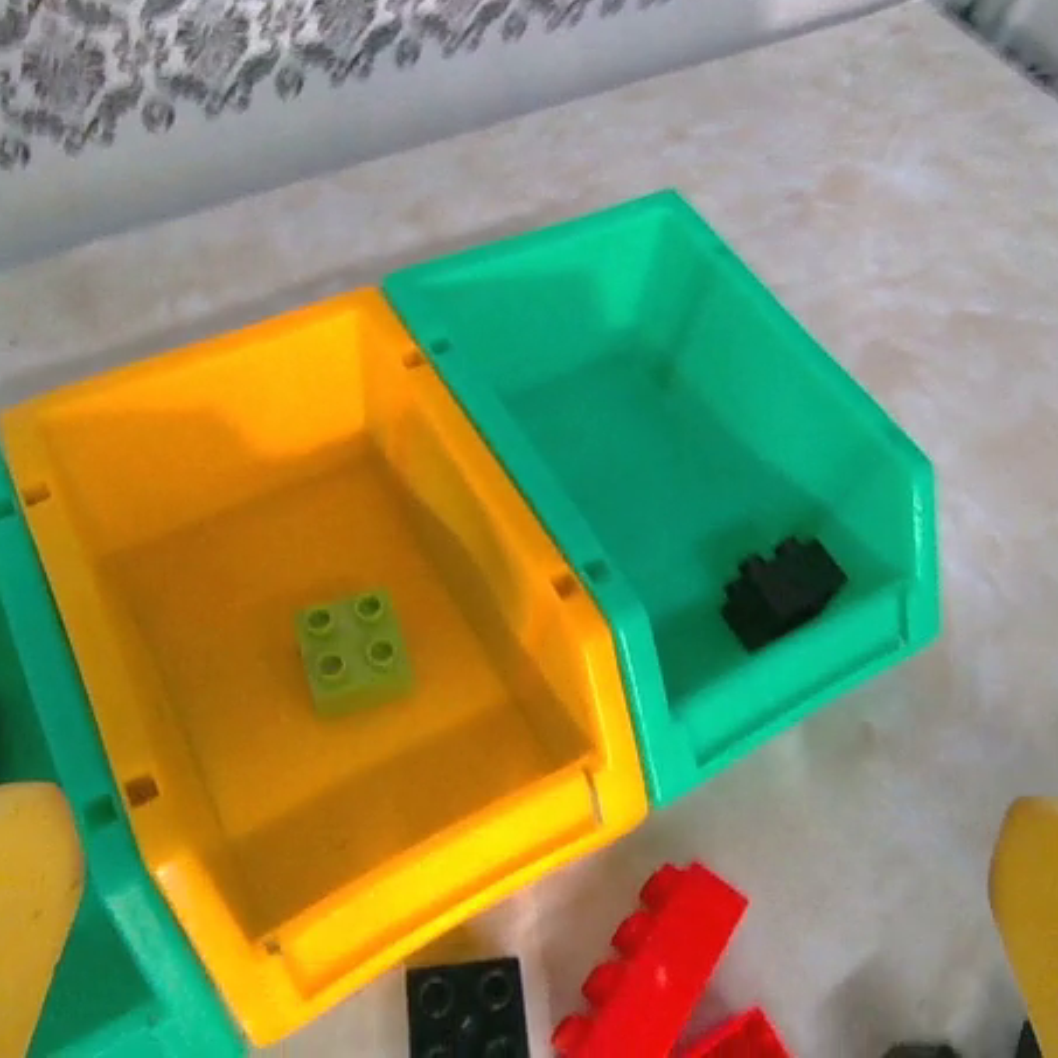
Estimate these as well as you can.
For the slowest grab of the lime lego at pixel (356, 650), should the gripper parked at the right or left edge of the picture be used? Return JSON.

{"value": "right"}

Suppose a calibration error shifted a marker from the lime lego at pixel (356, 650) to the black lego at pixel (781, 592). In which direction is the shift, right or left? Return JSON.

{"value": "right"}

